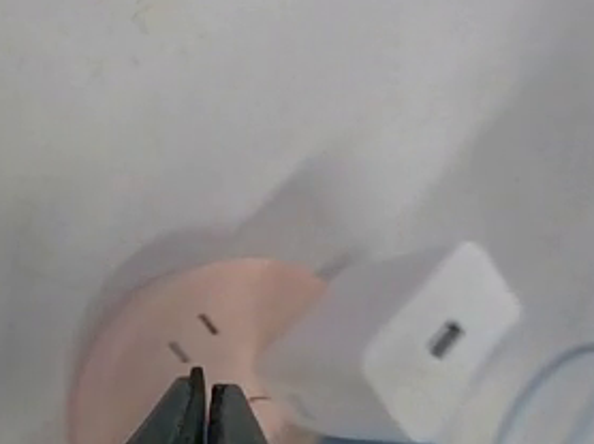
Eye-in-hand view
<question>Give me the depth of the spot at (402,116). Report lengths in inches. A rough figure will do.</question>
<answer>The spot at (402,116) sits about 13 inches away.</answer>
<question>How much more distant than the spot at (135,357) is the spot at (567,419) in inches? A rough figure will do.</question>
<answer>5 inches behind.</answer>
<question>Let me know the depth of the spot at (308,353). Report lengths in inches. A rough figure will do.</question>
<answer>Roughly 9 inches from the viewpoint.</answer>
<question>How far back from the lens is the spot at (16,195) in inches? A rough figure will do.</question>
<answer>Maybe 10 inches.</answer>
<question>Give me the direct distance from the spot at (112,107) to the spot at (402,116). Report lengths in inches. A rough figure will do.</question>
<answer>roughly 5 inches</answer>
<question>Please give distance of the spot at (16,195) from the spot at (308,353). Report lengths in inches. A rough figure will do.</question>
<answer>Straight line: 4 inches.</answer>
